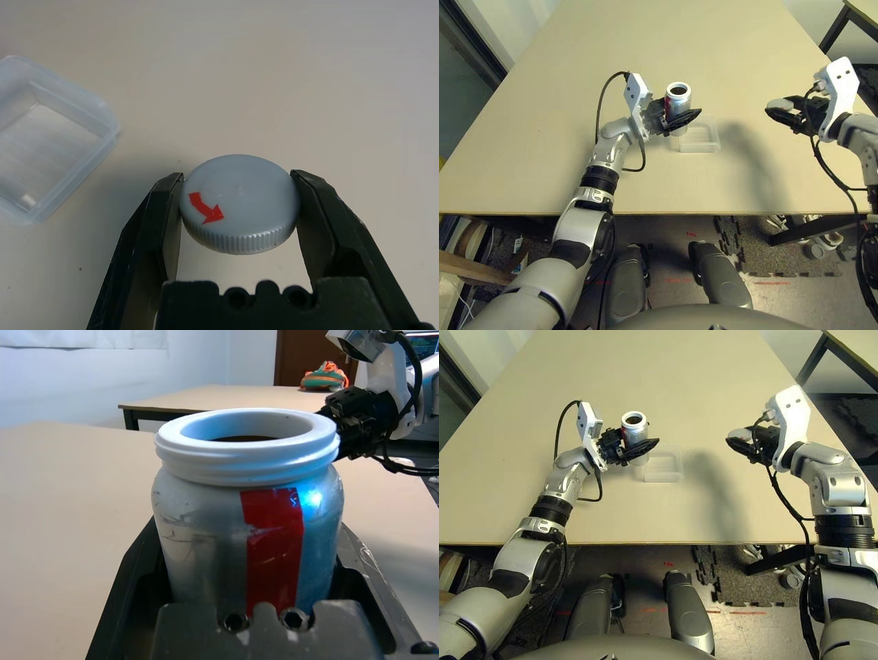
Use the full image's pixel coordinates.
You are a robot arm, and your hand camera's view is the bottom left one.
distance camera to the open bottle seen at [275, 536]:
64 millimetres
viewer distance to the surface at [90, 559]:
279 millimetres
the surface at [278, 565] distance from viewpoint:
68 millimetres
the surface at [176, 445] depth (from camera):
65 millimetres
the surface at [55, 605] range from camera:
227 millimetres
